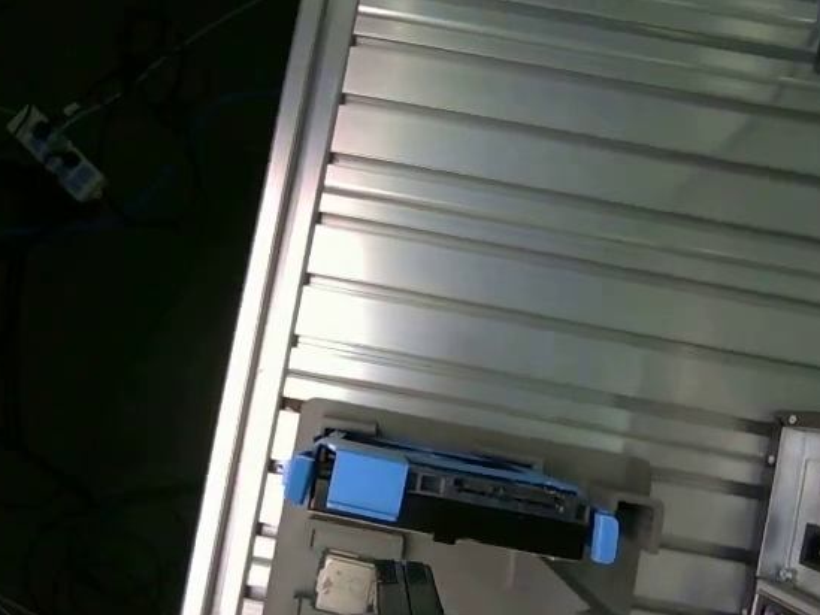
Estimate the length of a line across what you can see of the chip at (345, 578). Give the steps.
Actual span ≈ 3.4 cm
Opposite edges: (345, 556), (345, 614)
Span in pixels = 614 − 556 = 58 px
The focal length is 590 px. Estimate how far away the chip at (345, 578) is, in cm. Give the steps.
Depth = focal length × actual span ÷ span in pixels = 590 × 3.4 ÷ 58 = 34.6 cm
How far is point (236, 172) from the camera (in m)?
1.242
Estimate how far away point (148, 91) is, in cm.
125.0
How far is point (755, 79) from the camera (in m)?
0.374
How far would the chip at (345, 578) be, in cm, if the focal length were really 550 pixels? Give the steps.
Depth = focal length × actual span ÷ span in pixels = 550 × 3.4 ÷ 58 = 32.2 cm
